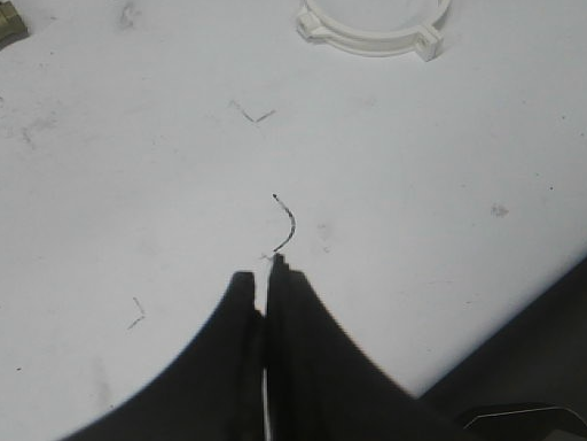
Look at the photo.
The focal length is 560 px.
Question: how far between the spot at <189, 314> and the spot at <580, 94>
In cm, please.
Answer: 32.2 cm.

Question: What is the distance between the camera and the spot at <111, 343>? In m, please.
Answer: 0.339 m.

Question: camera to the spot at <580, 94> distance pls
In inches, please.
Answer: 16.6 in.

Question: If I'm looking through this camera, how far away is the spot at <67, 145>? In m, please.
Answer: 0.398 m.

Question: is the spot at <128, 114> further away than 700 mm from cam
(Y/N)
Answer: N.

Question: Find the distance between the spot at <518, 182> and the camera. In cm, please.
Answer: 39.0 cm.

